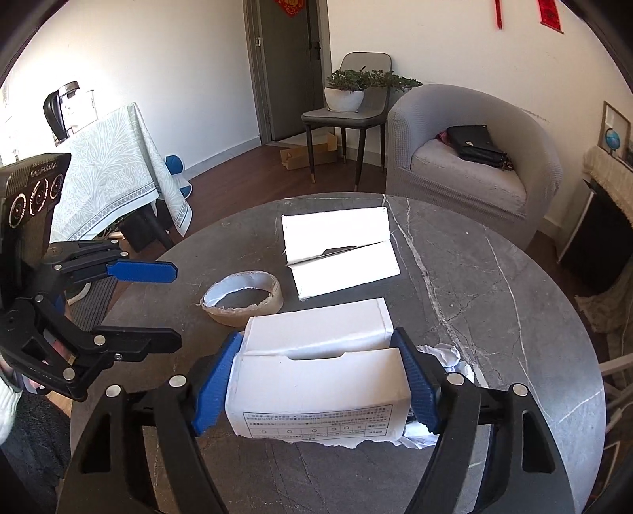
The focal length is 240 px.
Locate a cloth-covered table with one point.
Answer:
(107, 170)

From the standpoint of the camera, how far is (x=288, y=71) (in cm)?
181.7

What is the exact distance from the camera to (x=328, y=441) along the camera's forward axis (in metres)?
0.09

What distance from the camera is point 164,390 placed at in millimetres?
65

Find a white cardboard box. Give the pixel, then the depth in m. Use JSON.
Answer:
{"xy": [317, 384], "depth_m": 0.089}

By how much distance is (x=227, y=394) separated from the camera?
0.09 m

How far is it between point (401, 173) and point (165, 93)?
1.77 meters

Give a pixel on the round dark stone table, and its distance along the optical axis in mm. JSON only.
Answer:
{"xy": [495, 316], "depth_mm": 152}

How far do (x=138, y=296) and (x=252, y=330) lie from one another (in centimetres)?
15.9

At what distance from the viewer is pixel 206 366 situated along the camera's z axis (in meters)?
0.08

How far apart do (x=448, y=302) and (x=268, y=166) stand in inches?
70.49

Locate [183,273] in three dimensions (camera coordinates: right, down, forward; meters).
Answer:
(-0.126, 0.007, 0.208)

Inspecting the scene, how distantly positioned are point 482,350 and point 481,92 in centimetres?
138.2

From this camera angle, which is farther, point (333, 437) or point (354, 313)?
point (354, 313)

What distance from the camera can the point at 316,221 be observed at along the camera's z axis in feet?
0.54

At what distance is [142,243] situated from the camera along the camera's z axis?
1099mm

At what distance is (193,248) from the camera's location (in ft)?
0.77

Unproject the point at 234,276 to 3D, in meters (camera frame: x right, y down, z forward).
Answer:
(-0.061, 0.007, 0.175)

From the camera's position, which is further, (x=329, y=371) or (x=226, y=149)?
(x=226, y=149)

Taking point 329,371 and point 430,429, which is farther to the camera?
point 329,371
